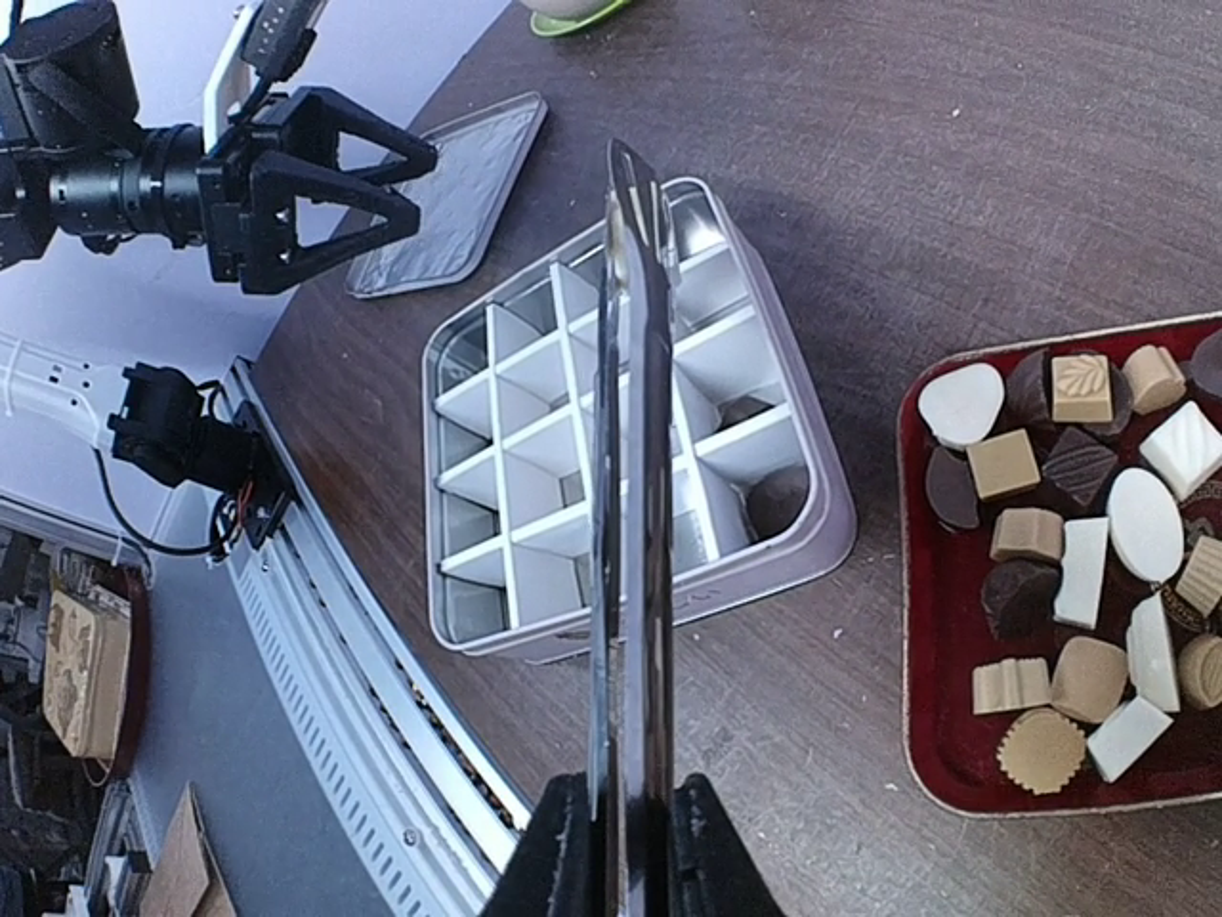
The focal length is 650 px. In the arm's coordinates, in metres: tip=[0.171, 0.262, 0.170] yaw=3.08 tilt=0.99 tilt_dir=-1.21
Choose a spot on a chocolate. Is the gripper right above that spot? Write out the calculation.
Chocolate: pixel (1020, 587)
Going straight down, the gripper lands at: (859, 755)
Gap right in the picture ≈ 0.067 m
Gap up in the picture ≈ 0.047 m
Picture right, in the arm's axes = (cos(yaw), sin(yaw)) = (cos(3.08), sin(3.08)) = (-0.998, 0.062)
Picture up, in the arm's axes = (-sin(yaw), cos(yaw)) = (-0.062, -0.998)
Move = gap right × picture right + gap up × picture up = 0.067 × (-0.998, 0.062) + 0.047 × (-0.062, -0.998) = (-0.070, -0.043) m
New position = tip + move = (0.171, 0.262) + (-0.070, -0.043) = (0.101, 0.219) m
Length of the move = √((-0.070)² + (-0.043)²) = 0.082 m
Lined up (within 0.02 m)? 0.082 ≥ 0.02, so no
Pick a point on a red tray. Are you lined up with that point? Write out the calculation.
Red tray: pixel (948, 640)
Going straight down, the gripper lands at: (859, 755)
Gap right in the picture ≈ 0.039 m
Gap up in the picture ≈ 0.037 m
Picture right, in the arm's axes = (cos(yaw), sin(yaw)) = (cos(3.08), sin(3.08)) = (-0.998, 0.062)
Picture up, in the arm's axes = (-sin(yaw), cos(yaw)) = (-0.062, -0.998)
Move = gap right × picture right + gap up × picture up = 0.039 × (-0.998, 0.062) + 0.037 × (-0.062, -0.998) = (-0.041, -0.035) m
New position = tip + move = (0.171, 0.262) + (-0.041, -0.035) = (0.130, 0.227) m
Length of the move = √((-0.041)² + (-0.035)²) = 0.054 m
Lined up (within 0.02 m)? 0.054 ≥ 0.02, so no
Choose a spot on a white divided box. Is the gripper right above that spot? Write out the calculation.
White divided box: pixel (510, 363)
Going straight down, the gripper lands at: (859, 755)
Gap right in the picture ≈ -0.131 m
Gap up in the picture ≈ 0.186 m
Picture right, in the arm's axes = (cos(yaw), sin(yaw)) = (cos(3.08), sin(3.08)) = (-0.998, 0.062)
Picture up, in the arm's axes = (-sin(yaw), cos(yaw)) = (-0.062, -0.998)
Move = gap right × picture right + gap up × picture up = -0.131 × (-0.998, 0.062) + 0.186 × (-0.062, -0.998) = (0.119, -0.194) m
New position = tip + move = (0.171, 0.262) + (0.119, -0.194) = (0.290, 0.068) m
Length of the move = √(0.119² + (-0.194)²) = 0.228 m
Lined up (within 0.02 m)? 0.228 ≥ 0.02, so no
